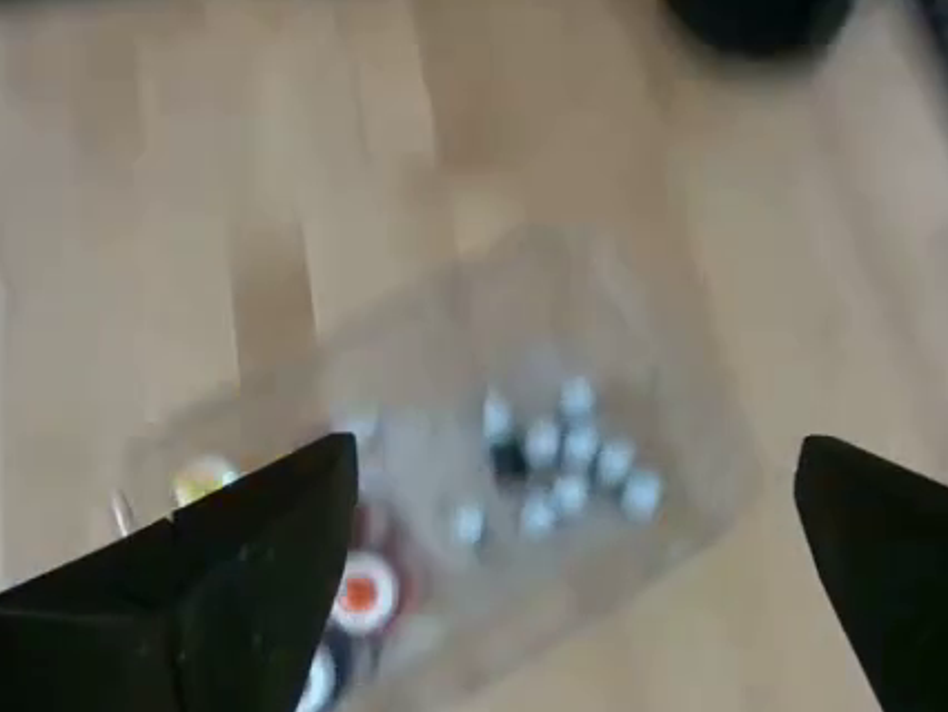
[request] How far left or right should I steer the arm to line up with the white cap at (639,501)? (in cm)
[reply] 6.7 cm to the right
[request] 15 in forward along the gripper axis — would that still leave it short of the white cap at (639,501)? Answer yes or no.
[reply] No
